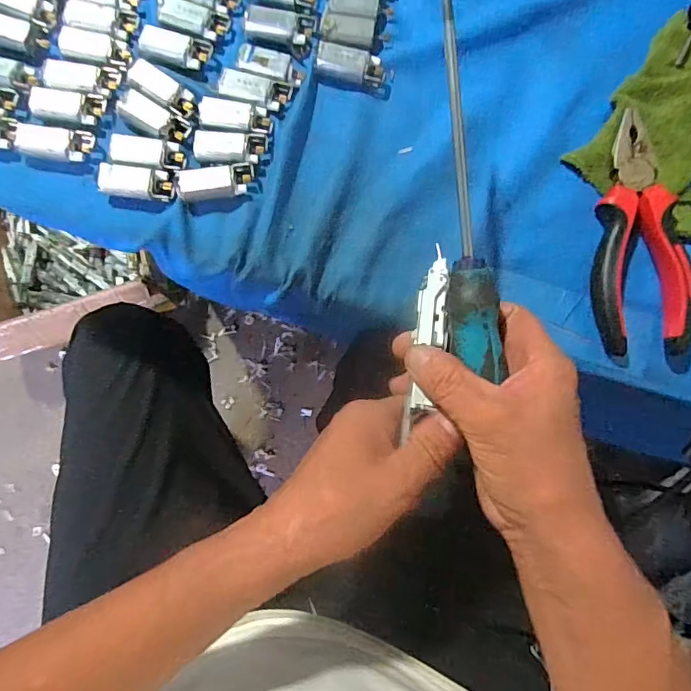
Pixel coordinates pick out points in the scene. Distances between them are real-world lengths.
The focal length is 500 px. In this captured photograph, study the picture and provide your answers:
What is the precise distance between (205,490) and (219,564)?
21.8cm

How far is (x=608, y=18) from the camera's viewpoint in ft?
1.183

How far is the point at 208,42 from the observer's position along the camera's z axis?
1.083 ft

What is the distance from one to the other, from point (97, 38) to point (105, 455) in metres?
0.317

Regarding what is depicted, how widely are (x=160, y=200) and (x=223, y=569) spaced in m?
0.223

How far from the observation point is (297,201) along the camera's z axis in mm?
328

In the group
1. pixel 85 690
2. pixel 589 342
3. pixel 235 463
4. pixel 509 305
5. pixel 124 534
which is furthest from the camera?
pixel 235 463

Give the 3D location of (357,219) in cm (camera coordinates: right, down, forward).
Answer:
(0.8, -8.3, 32.9)

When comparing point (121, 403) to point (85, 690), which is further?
point (121, 403)

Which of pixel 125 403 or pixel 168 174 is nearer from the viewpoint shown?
pixel 168 174

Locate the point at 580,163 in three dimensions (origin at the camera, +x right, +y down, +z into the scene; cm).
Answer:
(15.5, -12.1, 33.9)

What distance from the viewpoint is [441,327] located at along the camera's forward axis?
11.49 inches

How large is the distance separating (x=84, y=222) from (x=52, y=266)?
68.4 cm

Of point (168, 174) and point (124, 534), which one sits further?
point (124, 534)

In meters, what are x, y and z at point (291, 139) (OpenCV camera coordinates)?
(-0.036, -0.138, 0.331)

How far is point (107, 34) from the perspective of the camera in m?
0.323

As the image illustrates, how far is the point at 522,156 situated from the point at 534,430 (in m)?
0.195

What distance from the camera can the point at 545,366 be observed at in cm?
26.5

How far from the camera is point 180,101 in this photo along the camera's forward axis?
1.055ft

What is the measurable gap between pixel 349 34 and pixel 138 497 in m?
0.386

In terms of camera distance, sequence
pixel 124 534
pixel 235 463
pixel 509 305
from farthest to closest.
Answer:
pixel 235 463 > pixel 124 534 > pixel 509 305

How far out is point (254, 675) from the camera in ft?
1.155

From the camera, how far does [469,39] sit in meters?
0.349
